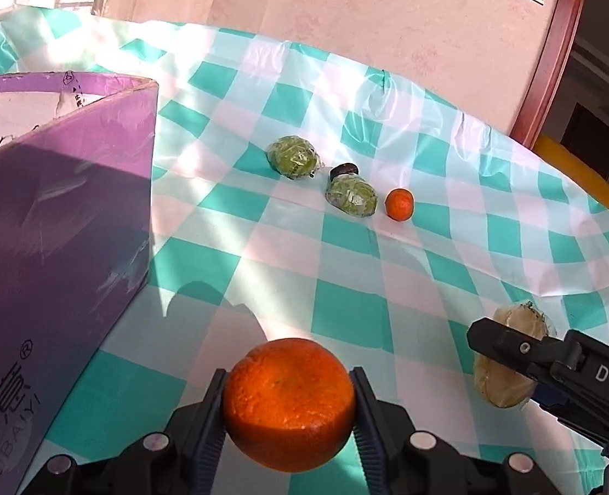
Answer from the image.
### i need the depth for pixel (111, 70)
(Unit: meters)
0.327

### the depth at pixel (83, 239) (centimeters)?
10.7

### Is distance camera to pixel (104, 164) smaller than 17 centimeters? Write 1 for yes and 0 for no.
1

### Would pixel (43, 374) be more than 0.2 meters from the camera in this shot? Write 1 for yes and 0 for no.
0

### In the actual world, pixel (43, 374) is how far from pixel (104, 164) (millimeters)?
83

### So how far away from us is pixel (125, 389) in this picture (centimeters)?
13.2

